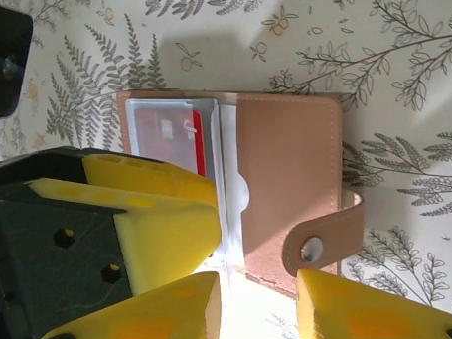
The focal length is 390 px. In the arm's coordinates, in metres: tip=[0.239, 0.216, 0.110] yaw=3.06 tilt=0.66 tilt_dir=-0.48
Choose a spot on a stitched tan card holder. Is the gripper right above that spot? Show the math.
Stitched tan card holder: pixel (298, 226)
Where the gripper would land: (385, 184)
Gap right in the image ≈ -0.014 m
Gap up in the image ≈ -0.003 m
Image right, in the arm's axes = (cos(yaw), sin(yaw)) = (cos(3.06), sin(3.06)) = (-0.997, 0.082)
Image up, in the arm's axes = (-sin(yaw), cos(yaw)) = (-0.082, -0.997)
Move = gap right × image right + gap up × image up = -0.014 × (-0.997, 0.082) + (-0.003) × (-0.082, -0.997) = (0.014, 0.002) m
Goal = tip + move = (0.239, 0.216) + (0.014, 0.002) = (0.253, 0.218) m
Distance to move = √(0.014² + 0.002²) = 0.014 m
Lined up (within 0.02 m)? 0.014 < 0.02, so yes
